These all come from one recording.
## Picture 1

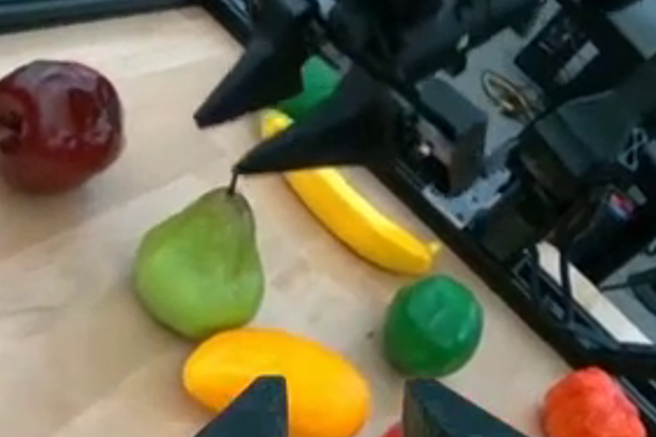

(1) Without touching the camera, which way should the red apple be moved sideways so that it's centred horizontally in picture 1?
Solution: right
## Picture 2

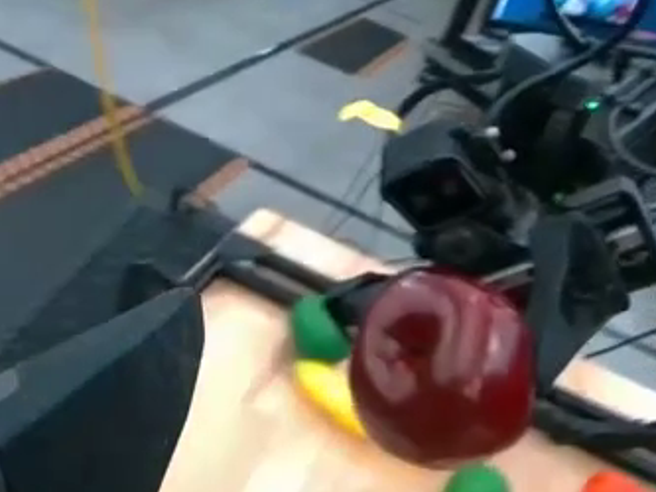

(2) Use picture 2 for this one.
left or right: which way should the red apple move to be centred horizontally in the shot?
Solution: left
